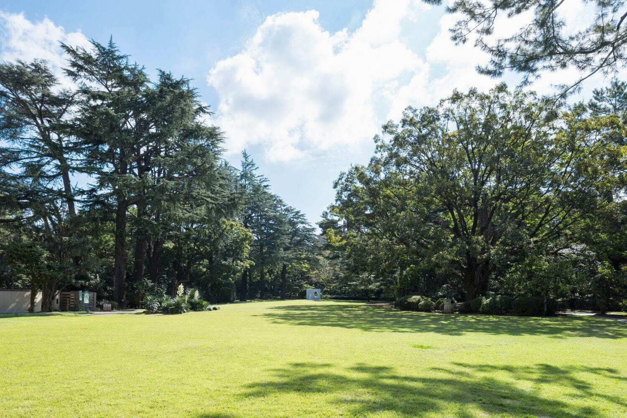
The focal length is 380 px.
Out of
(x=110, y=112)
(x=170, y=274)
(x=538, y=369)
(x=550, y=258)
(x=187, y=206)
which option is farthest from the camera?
(x=170, y=274)

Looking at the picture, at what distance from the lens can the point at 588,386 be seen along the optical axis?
14.5ft

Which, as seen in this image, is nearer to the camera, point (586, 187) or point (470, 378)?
point (470, 378)

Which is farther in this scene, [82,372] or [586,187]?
[586,187]

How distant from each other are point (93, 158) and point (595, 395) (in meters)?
25.8

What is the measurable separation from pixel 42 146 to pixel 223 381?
2369 centimetres

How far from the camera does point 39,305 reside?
65.3 ft

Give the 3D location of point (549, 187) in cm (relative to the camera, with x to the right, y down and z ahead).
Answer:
(1171, -107, 1880)

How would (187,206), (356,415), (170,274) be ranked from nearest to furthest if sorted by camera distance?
(356,415) < (187,206) < (170,274)

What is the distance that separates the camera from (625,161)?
1634 cm

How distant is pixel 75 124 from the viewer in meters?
21.8

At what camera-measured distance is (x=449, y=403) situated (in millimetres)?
3619

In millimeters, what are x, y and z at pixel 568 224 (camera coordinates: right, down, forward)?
(12315, 758, 18344)

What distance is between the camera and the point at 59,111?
24.0 metres

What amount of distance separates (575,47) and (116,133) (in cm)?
2123

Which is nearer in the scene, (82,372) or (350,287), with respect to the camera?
(82,372)

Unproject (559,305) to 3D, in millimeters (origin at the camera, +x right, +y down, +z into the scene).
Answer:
(10799, 4255, 16688)

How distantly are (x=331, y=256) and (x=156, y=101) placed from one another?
80.2 feet

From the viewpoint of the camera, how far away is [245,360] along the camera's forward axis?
18.2 feet

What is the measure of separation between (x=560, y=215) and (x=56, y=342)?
74.0ft

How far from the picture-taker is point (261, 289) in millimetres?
47719

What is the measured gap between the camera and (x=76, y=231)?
816 inches

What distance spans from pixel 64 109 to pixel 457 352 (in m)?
26.8
